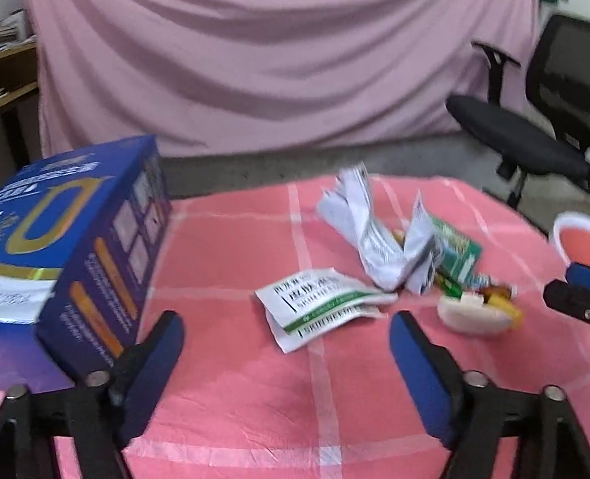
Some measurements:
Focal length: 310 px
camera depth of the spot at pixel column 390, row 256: 195 millimeters
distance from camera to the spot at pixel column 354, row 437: 115 millimeters
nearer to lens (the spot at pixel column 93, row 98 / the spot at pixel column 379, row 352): the spot at pixel column 379, row 352
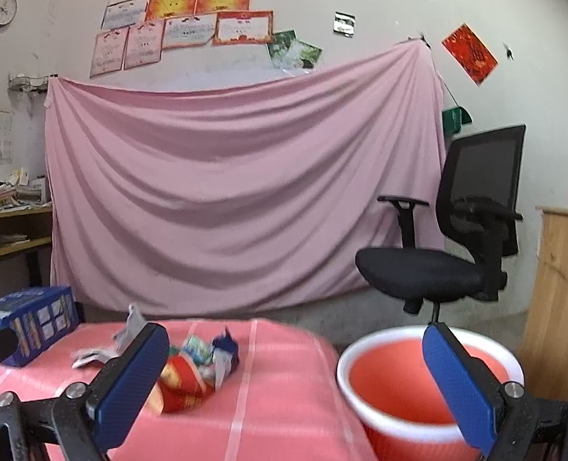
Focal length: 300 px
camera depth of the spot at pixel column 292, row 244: 1188 millimeters
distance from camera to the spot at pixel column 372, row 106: 1164 millimeters
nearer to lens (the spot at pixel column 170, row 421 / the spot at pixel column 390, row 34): the spot at pixel column 170, row 421
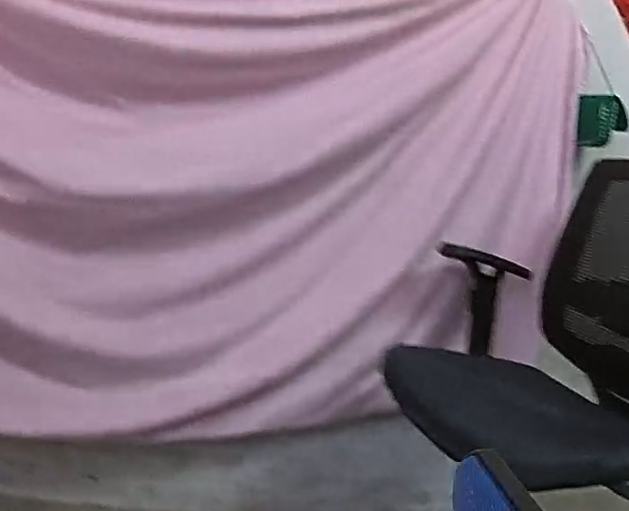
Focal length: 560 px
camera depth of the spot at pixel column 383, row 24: 1066 millimeters
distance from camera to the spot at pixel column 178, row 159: 960 millimeters
